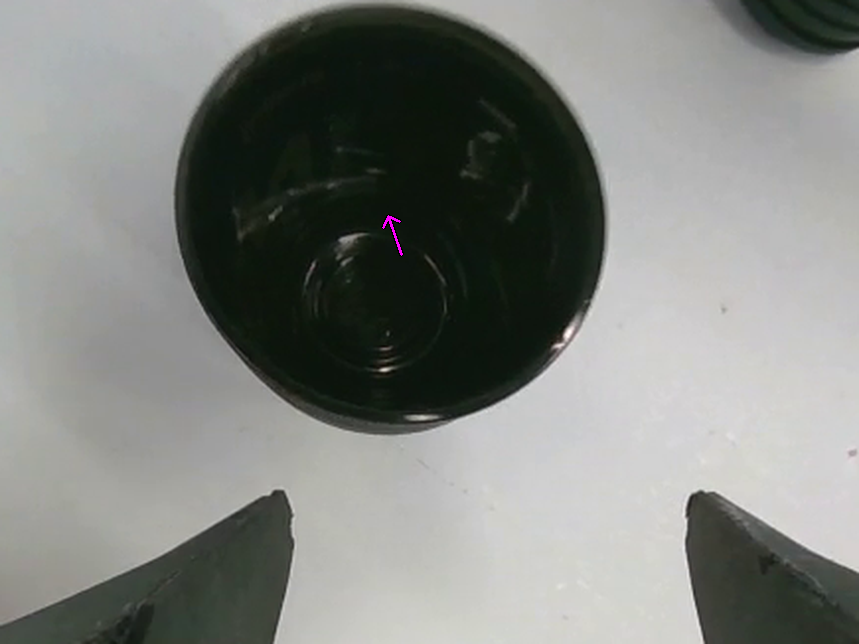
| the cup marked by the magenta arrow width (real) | 8.7 cm |
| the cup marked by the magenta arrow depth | 24.0 cm |
